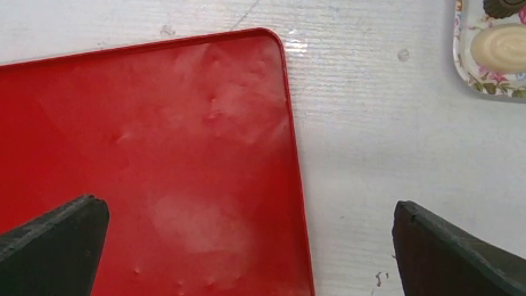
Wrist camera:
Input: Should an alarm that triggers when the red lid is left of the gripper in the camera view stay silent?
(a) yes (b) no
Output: b
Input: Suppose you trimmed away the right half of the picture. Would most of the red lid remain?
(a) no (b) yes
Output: b
